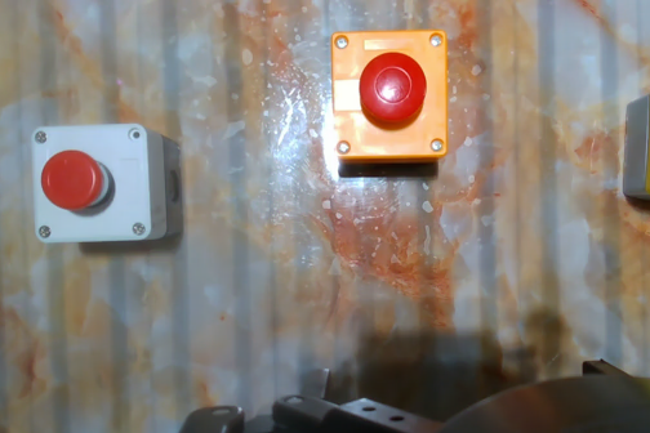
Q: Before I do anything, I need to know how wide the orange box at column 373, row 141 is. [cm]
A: The orange box at column 373, row 141: about 7.1 centimeters.
